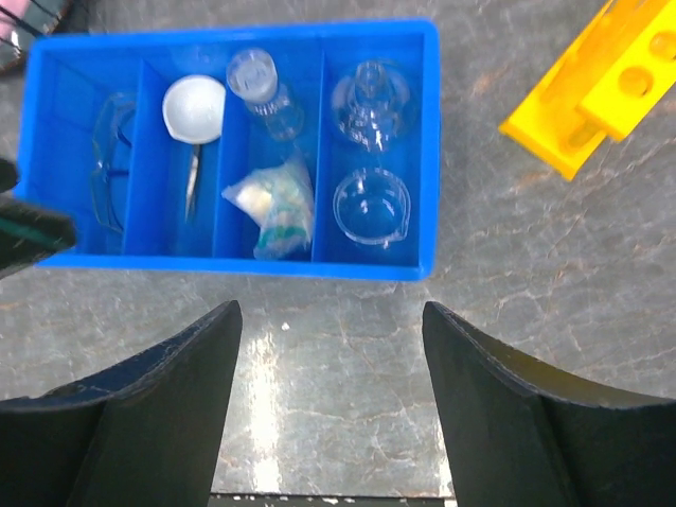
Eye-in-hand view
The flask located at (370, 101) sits 0.323 meters from the camera.
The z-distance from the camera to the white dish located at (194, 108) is 0.393 meters.
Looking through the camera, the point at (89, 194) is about 0.407 meters away.
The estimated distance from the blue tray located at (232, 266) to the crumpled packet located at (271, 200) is 0.072 meters.
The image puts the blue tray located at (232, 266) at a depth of 0.309 meters.
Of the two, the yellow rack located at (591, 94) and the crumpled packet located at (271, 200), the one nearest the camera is the yellow rack.
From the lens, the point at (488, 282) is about 0.366 meters away.
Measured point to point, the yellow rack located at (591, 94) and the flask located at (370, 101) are 0.154 meters apart.
